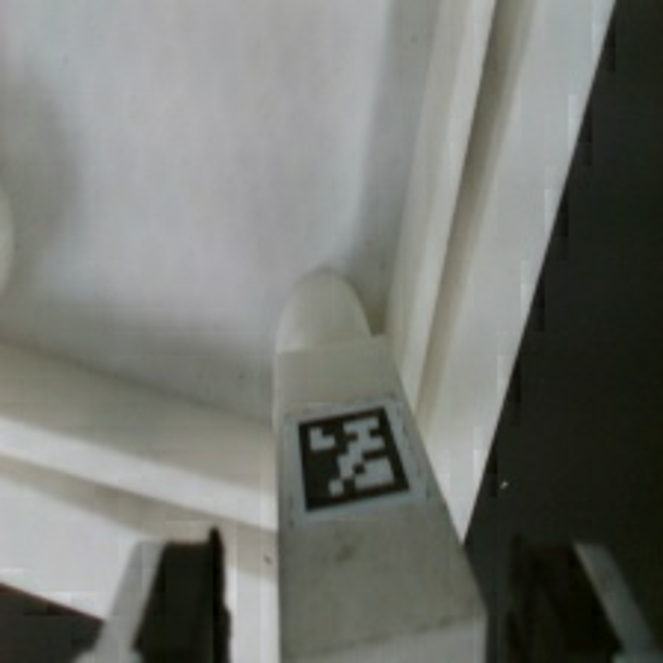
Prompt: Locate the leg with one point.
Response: (356, 445)

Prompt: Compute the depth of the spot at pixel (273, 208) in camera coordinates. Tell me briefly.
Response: 15.1 cm from the camera.

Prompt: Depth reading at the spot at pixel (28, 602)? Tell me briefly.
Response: About 17.0 cm from the camera.

